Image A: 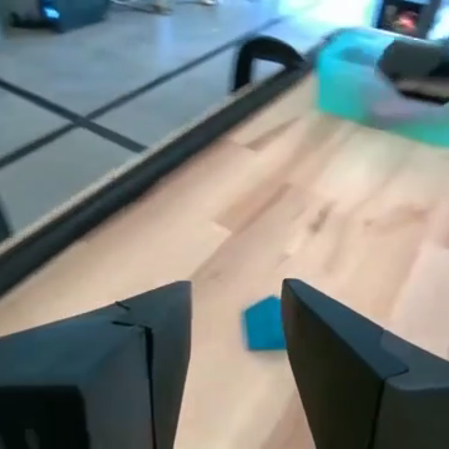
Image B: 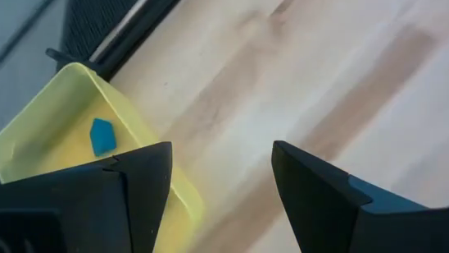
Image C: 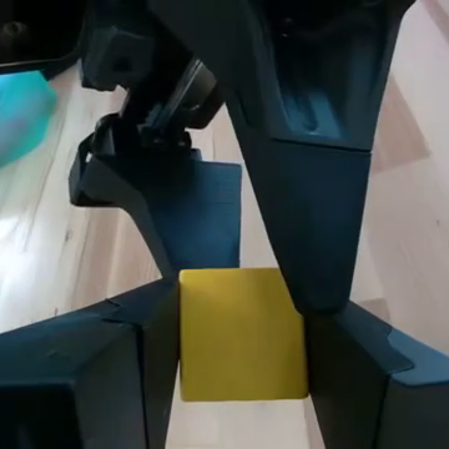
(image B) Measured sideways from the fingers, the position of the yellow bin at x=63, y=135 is seventeen centimetres to the left.
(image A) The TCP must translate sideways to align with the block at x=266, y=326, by three centimetres to the right.
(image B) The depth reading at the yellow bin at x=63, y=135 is thirty-one centimetres.
